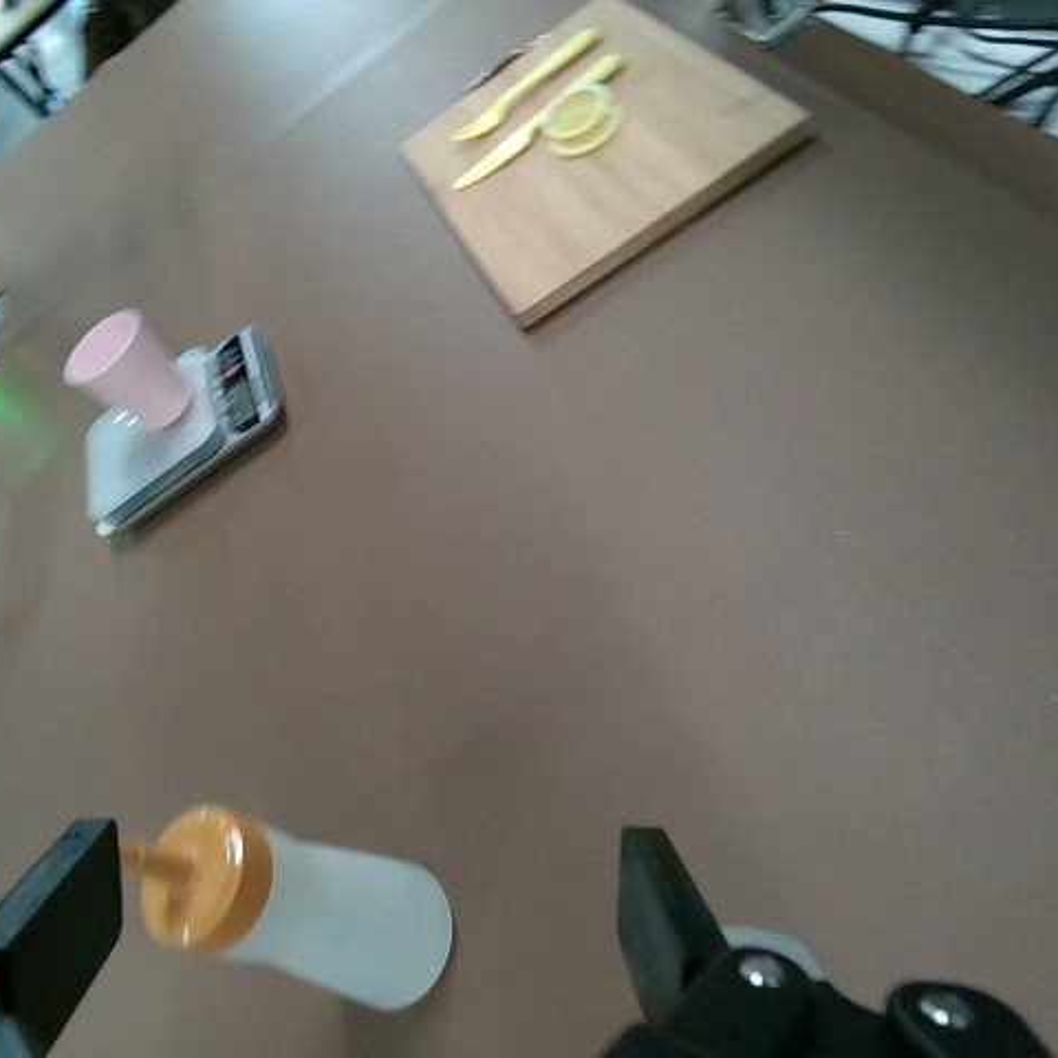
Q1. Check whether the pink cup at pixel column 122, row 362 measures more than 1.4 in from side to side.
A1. yes

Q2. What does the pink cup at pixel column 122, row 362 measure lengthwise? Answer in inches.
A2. 4 in

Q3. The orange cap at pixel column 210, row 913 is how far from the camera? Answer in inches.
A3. 12 in

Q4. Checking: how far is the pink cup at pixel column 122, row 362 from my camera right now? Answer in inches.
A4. 27 in

